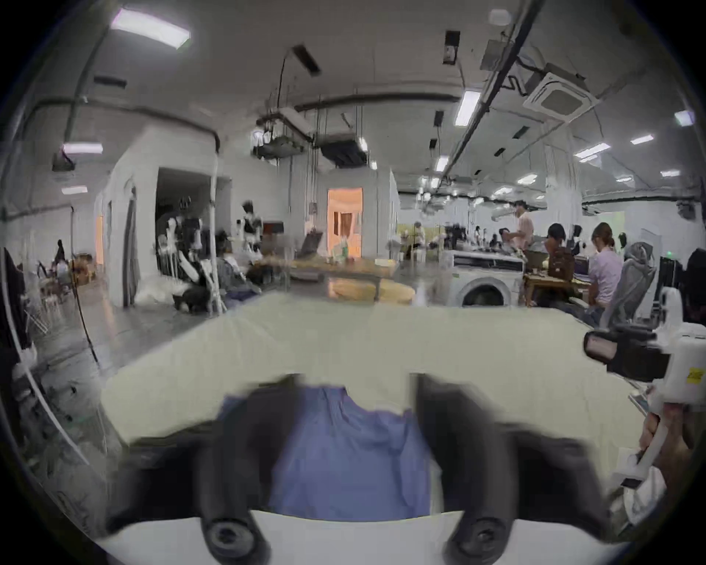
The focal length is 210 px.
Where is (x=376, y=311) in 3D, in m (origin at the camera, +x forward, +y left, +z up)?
(1.017, -0.112, -0.136)

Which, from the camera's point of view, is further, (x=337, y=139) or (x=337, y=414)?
(x=337, y=139)

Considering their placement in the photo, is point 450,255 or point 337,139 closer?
point 450,255

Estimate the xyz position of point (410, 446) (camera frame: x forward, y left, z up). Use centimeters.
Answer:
(30.0, -10.5, -29.9)

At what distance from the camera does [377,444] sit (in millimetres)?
310

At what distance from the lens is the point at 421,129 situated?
584.5cm

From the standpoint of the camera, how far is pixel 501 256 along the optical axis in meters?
1.276

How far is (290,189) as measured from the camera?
18.543ft

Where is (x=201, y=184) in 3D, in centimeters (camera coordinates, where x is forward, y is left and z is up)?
(371.1, 354.9, 231.2)

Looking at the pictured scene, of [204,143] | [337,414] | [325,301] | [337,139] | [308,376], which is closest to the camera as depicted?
[337,414]

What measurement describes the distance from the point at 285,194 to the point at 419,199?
482.2 centimetres

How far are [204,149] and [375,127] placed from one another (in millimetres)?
5500

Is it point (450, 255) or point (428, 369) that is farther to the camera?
point (450, 255)

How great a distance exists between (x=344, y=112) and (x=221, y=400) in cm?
737.3

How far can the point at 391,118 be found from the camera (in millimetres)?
5423

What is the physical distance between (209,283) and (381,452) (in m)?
1.871

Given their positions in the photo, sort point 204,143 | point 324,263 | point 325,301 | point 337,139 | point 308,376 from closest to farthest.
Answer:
1. point 308,376
2. point 325,301
3. point 324,263
4. point 204,143
5. point 337,139

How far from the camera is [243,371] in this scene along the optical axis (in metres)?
0.483

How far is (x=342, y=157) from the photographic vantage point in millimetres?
5183

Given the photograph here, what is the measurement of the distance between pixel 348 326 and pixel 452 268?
36.33 inches

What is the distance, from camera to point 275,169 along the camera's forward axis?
5.225 meters

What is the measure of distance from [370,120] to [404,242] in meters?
4.331

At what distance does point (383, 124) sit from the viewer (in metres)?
5.782
